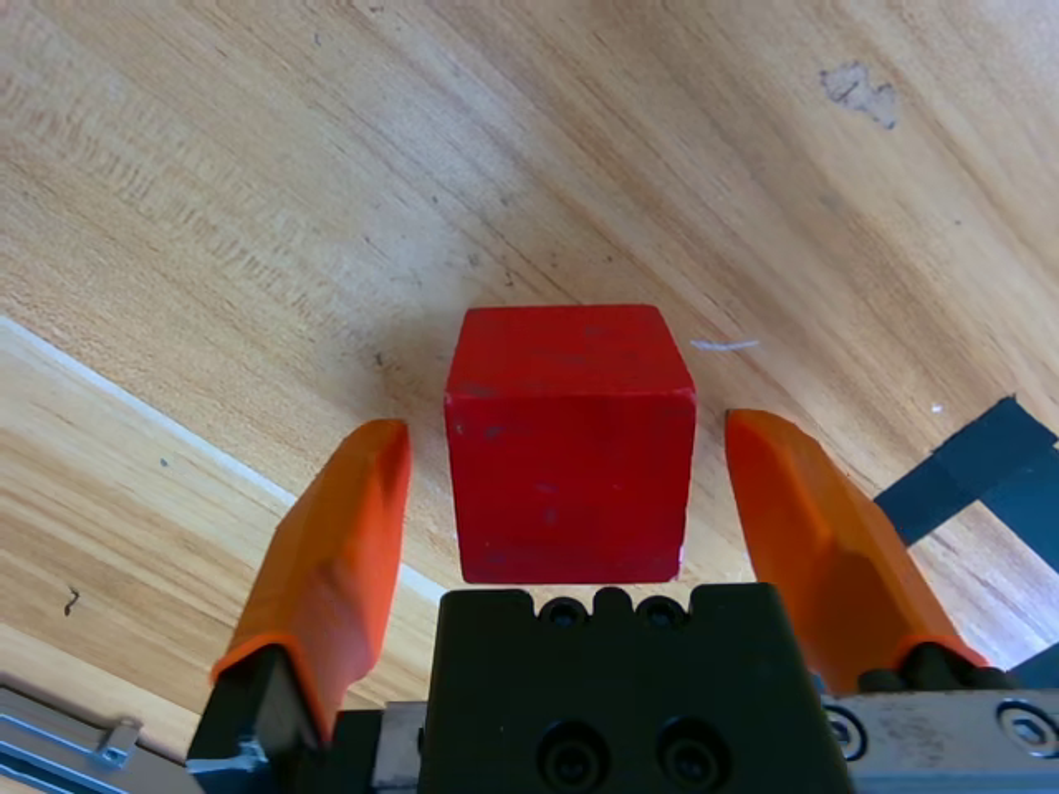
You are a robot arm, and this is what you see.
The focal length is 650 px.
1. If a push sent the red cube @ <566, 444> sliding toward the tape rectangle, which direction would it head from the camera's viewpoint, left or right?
right
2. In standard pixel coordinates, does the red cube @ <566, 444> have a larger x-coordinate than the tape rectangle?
no
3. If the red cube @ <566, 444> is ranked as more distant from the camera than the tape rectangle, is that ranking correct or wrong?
wrong
